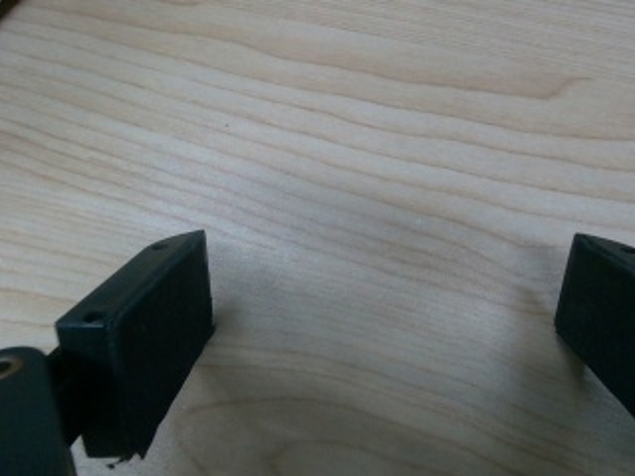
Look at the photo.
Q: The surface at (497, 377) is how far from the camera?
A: 92 millimeters
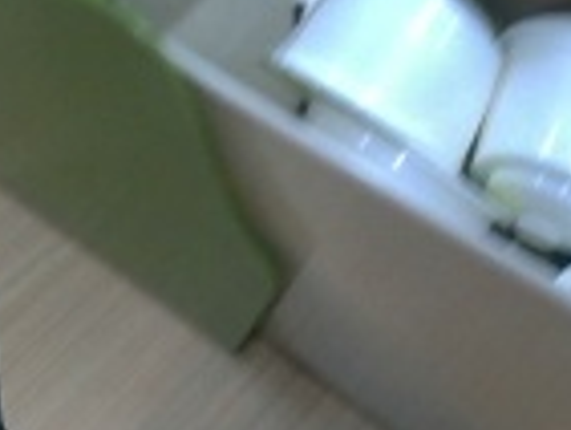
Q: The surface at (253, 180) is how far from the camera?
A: 167 millimeters
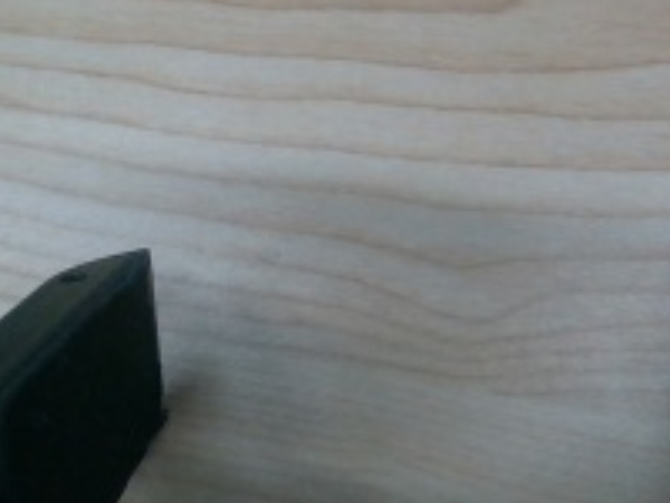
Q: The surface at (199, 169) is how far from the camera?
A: 120 millimeters
